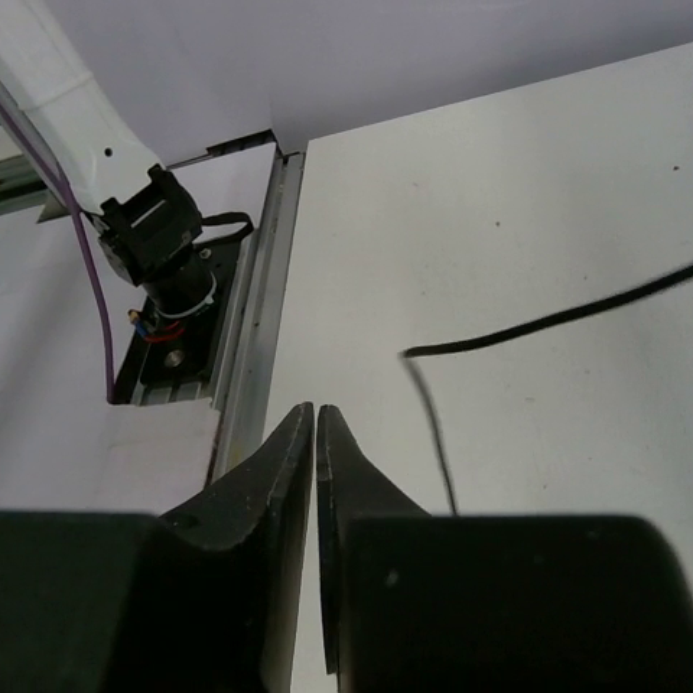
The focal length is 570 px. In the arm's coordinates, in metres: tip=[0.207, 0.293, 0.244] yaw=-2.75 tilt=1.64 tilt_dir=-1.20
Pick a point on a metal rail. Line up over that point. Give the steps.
Metal rail: pixel (256, 311)
Where the gripper would land: (431, 658)
Error right in the image ≈ -0.137 m
Error up in the image ≈ 0.321 m
Image right, in the arm's axes = (cos(yaw), sin(yaw)) = (cos(-2.75), sin(-2.75)) = (-0.924, -0.382)
Image up, in the arm's axes = (-sin(yaw), cos(yaw)) = (0.382, -0.924)
Move = error right × image right + error up × image up = -0.137 × (-0.924, -0.382) + 0.321 × (0.382, -0.924) = (0.249, -0.244) m
New position = tip + move = (0.207, 0.293) + (0.249, -0.244) = (0.456, 0.049) m
Distance to move = √(0.249² + (-0.244)²) = 0.349 m
Lined up already (within 0.02 m)? 0.349 ≥ 0.02, so no
